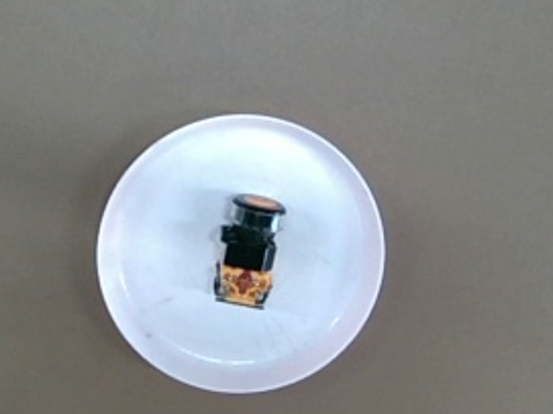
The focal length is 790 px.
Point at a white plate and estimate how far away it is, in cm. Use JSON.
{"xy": [168, 209], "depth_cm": 51.3}
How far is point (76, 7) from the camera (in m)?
0.490
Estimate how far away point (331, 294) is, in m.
0.530
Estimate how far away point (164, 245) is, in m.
0.519
